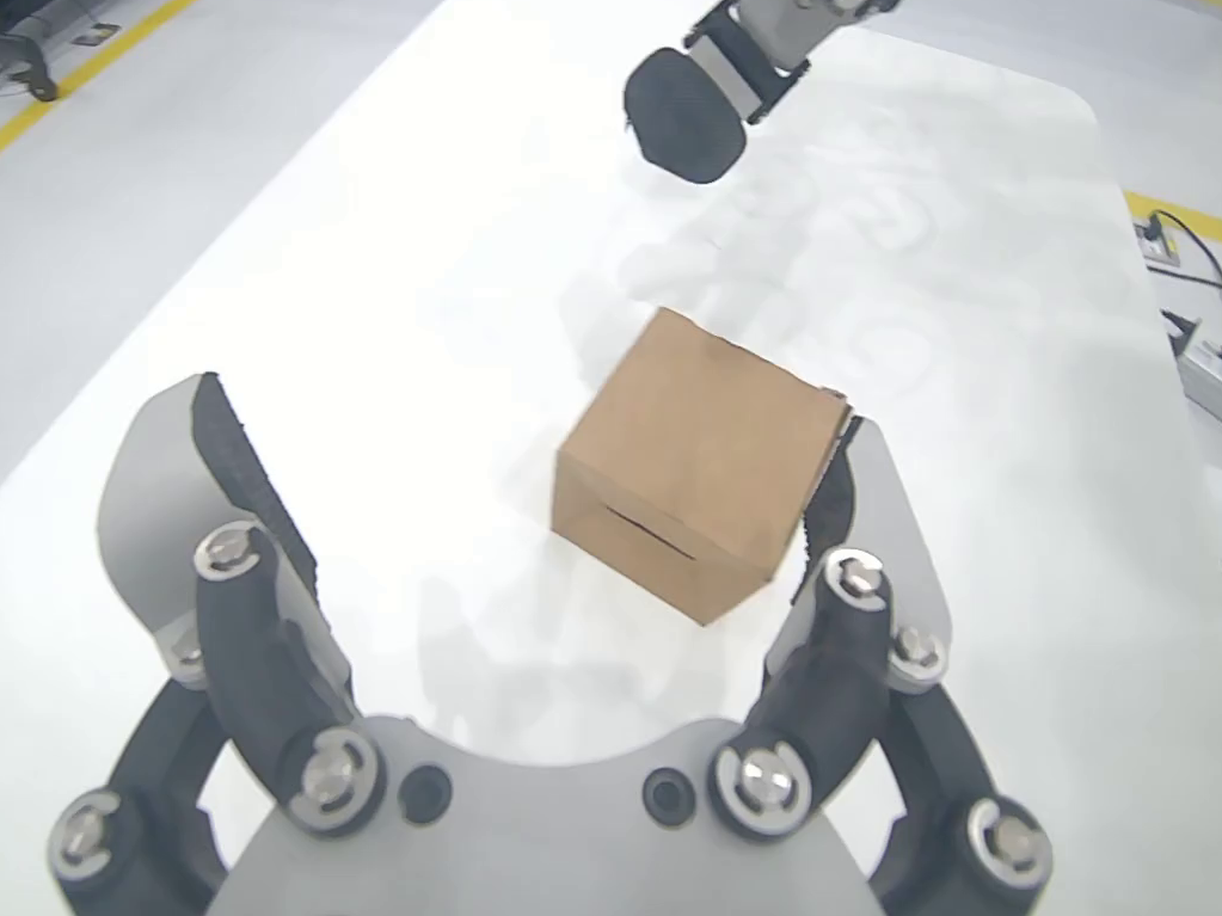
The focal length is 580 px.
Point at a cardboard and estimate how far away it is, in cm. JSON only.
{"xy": [691, 468], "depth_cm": 19.5}
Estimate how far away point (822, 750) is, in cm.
6.3
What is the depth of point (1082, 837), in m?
0.20
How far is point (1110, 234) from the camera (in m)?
0.39
